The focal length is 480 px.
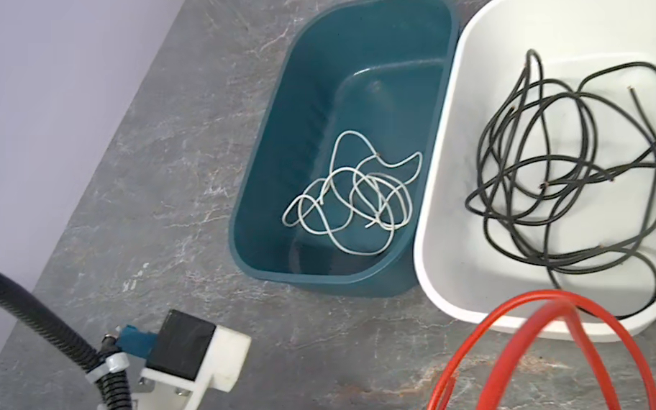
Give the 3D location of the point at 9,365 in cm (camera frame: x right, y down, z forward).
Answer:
(-32.8, 16.8, 60.4)

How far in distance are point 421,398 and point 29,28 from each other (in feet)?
2.075

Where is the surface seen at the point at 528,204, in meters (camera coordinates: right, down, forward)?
(0.151, -0.001, 0.344)

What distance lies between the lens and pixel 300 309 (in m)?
0.422

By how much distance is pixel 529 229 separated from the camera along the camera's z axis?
13.15 inches

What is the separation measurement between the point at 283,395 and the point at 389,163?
204mm

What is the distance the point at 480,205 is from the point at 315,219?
0.504ft

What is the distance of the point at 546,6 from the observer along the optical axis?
1.167ft

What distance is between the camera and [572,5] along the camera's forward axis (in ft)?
1.138

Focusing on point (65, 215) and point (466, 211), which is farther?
point (65, 215)

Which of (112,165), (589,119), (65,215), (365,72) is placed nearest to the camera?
(589,119)

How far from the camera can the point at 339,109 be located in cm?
49.8

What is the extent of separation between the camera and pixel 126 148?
2.212ft

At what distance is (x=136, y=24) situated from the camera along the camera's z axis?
79.7cm

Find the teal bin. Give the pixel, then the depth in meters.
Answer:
(276, 158), 0.449 meters

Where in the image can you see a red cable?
(537, 307)

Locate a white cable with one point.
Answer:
(350,196)

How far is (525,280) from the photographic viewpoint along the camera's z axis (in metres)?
0.318

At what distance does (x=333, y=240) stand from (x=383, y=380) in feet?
0.400

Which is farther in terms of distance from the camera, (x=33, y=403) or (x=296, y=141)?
(x=33, y=403)
